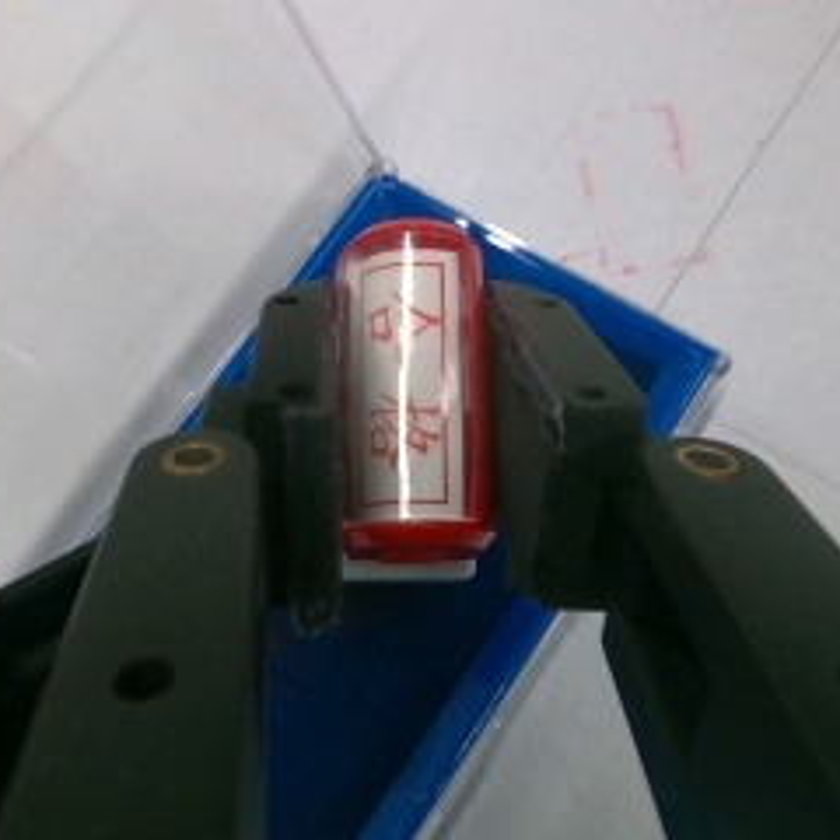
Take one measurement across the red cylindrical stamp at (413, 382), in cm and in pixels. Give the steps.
Real size ~ 4.9 cm
Edge pixels: (409, 218), (419, 561)
Apparent size = sqrt((419 - 409)**2 + (561 - 218)**2) = 343 px
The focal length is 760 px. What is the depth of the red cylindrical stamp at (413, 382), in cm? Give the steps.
Distance = focal length * real size / apparent size = 760 * 4.9 / 343 = 10.9 cm
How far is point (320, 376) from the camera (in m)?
0.090
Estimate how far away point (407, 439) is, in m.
0.103
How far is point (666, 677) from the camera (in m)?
0.074
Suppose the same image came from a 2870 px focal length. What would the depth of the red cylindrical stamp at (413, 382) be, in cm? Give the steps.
Distance = focal length * real size / apparent size = 2870 * 4.9 / 343 = 41.0 cm
